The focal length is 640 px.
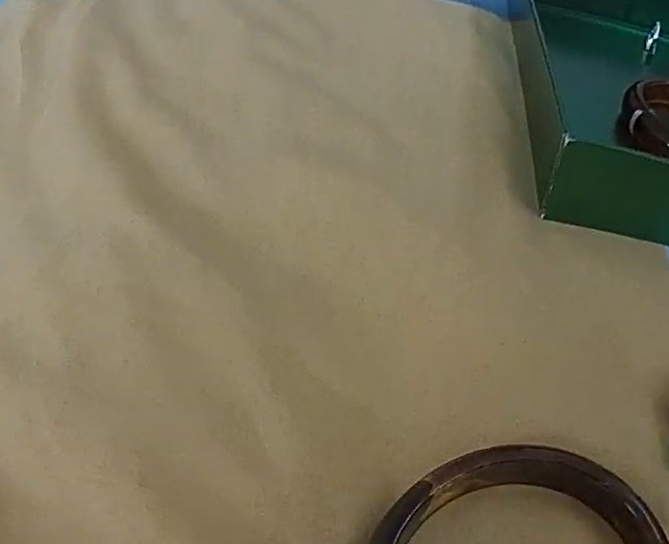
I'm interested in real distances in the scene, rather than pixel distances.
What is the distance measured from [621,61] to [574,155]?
0.549 feet

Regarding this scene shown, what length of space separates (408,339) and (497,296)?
1.27 inches

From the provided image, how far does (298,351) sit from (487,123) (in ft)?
0.448

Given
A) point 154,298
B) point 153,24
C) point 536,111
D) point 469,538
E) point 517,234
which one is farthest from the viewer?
point 153,24

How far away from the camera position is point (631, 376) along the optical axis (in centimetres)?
16.9

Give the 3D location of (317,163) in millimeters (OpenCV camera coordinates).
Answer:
(-6, -40, 232)

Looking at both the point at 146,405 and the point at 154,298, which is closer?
the point at 146,405

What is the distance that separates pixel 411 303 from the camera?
0.186m

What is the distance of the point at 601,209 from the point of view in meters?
0.206

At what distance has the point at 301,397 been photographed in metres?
0.164

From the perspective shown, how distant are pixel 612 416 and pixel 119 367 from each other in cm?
13.6

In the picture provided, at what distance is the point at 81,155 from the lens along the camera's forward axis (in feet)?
0.788

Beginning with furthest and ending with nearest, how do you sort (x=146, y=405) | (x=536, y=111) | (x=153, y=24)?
(x=153, y=24) > (x=536, y=111) > (x=146, y=405)

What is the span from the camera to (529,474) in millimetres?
148

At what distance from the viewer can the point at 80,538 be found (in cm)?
13.3

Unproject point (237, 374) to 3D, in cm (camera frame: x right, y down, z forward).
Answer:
(-2.6, 2.7, 16.7)

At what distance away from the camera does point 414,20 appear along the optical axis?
0.329m

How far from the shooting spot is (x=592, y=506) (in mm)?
142

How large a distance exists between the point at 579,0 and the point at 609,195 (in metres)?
0.218

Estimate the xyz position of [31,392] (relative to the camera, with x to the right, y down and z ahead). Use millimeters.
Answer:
(-85, 29, 162)

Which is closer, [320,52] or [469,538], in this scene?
[469,538]

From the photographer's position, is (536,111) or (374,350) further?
(536,111)

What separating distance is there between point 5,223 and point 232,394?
122 mm
